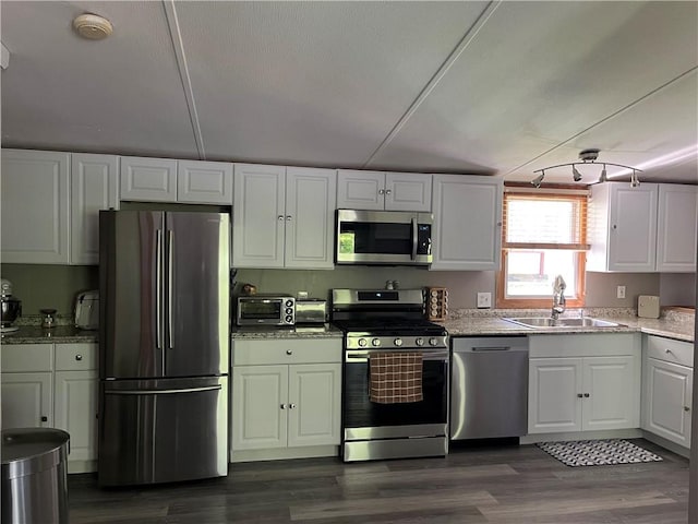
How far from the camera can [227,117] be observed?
8.32ft

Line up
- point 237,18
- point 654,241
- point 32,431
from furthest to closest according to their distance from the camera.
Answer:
point 654,241 → point 32,431 → point 237,18

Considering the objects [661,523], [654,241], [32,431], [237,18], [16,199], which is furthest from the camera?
[654,241]

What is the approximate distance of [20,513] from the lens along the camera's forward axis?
1.82 m

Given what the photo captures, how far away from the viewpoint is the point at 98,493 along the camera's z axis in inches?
109

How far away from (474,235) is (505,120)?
129 centimetres

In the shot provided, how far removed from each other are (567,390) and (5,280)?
13.8ft

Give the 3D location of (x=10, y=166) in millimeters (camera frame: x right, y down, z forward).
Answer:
(-2224, -627, 3037)

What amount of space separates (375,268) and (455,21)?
2.45 metres

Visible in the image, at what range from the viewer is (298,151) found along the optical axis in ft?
10.4

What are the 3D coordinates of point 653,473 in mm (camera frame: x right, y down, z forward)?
(2056, 1423, 3119)

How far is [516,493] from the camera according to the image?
9.26 ft

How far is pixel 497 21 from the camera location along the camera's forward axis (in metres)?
1.60

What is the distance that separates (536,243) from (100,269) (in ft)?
11.4

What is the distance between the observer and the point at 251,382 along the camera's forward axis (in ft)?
10.3

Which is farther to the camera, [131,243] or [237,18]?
[131,243]

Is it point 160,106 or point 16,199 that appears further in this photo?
point 16,199

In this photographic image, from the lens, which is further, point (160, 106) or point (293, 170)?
point (293, 170)

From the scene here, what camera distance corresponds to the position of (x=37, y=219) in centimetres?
309

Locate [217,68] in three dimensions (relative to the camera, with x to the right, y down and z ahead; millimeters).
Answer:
(-552, -813, 1943)

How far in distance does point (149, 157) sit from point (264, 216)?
89 cm

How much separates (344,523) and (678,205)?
3.75 metres

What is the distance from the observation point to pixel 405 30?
5.41ft
